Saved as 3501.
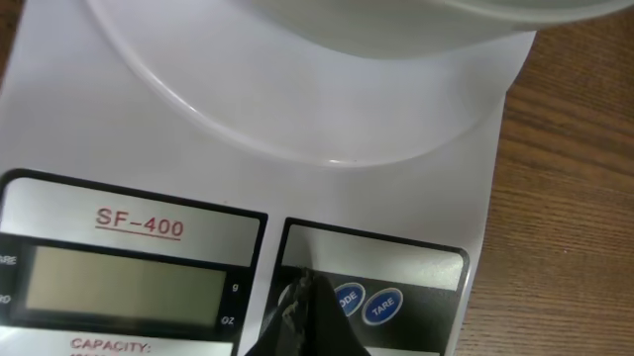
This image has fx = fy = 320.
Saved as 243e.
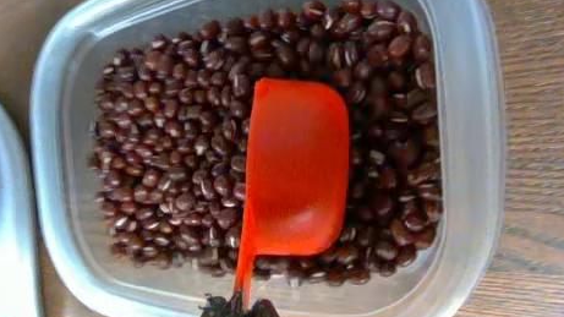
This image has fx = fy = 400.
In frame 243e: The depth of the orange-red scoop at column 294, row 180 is 4.5 inches.
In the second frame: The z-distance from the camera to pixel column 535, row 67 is 5.7 inches.
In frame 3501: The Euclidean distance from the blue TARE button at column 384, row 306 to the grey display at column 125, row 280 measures 3.2 inches.
